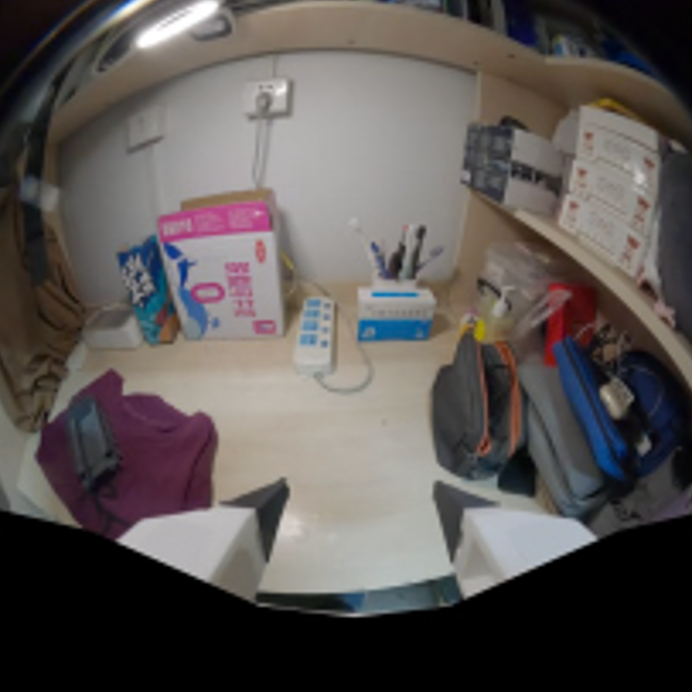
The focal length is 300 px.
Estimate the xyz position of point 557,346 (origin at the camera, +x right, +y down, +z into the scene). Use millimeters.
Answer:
(317, -1, 366)

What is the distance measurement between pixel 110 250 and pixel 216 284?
0.44m

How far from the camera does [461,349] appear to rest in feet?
1.42

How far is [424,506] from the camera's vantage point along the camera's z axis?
34.4 centimetres

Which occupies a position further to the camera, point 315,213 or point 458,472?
point 315,213

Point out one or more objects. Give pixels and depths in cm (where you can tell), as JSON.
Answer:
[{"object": "wall socket", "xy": [271, 97]}, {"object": "pink box", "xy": [226, 271], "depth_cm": 49.2}, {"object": "light wooden desk", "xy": [332, 427], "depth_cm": 44.2}, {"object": "white power strip", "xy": [318, 332], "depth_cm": 56.3}, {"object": "small blue-and-white box", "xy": [397, 311], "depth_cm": 55.5}, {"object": "maroon cloth", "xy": [134, 451], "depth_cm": 36.7}]

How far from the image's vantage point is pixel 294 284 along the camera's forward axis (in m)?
0.69

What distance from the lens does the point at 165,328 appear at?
21.88 inches

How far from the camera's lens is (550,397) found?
1.113ft

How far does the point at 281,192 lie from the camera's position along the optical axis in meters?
0.57

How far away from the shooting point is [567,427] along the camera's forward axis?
0.975 ft

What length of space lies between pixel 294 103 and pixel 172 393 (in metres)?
0.61

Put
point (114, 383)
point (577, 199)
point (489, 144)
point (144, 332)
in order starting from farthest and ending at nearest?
point (144, 332), point (114, 383), point (489, 144), point (577, 199)

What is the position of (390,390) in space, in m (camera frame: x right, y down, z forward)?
(0.076, 0.076, 0.503)

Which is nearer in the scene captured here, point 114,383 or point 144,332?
point 114,383

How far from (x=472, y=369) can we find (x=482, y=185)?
0.33m

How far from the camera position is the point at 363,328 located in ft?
1.89

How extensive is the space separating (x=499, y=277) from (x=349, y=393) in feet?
1.24
